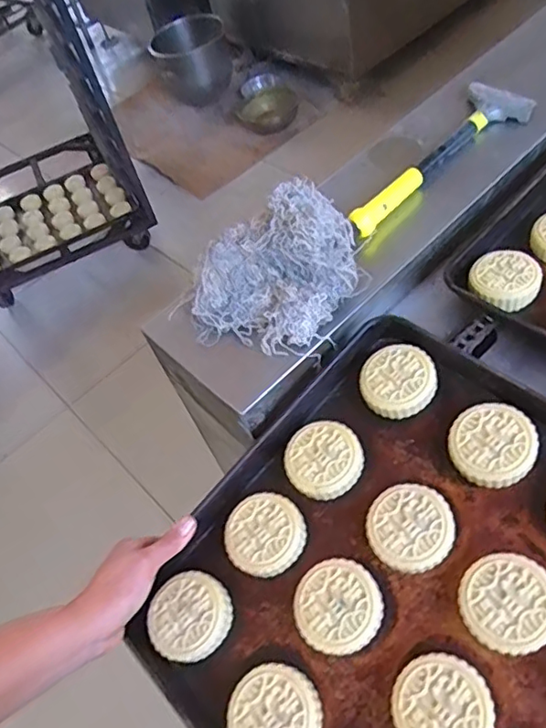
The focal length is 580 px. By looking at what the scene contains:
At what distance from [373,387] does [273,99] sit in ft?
7.548

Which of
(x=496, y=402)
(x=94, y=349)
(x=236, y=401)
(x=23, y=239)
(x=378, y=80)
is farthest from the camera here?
(x=378, y=80)

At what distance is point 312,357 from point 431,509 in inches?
7.61

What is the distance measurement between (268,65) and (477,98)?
2.169 metres

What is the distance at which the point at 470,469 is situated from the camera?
1.637ft

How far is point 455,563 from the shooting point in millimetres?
484

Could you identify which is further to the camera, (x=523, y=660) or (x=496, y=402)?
(x=496, y=402)

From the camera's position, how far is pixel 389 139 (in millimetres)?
765

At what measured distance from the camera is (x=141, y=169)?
2.447 metres

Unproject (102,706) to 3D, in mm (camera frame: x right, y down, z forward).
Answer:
(-362, 729, 1234)

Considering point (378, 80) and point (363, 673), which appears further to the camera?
point (378, 80)

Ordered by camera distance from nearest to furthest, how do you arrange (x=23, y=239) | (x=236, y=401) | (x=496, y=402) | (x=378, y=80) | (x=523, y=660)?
(x=523, y=660) → (x=496, y=402) → (x=236, y=401) → (x=23, y=239) → (x=378, y=80)

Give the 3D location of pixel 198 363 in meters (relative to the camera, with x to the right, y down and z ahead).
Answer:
(-0.079, 0.000, 0.617)

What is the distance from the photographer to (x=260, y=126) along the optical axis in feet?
8.196

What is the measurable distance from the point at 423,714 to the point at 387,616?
0.077 m

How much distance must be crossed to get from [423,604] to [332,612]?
76 millimetres

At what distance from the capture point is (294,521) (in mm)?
521

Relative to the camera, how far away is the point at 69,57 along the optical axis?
5.537 feet

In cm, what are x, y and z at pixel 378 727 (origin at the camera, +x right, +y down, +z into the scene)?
(8.2, 28.2, 44.8)

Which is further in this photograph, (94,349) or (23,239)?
(23,239)

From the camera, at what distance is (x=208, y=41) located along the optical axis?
2.514 metres

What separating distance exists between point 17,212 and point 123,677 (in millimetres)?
1613

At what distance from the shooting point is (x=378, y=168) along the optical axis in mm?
757
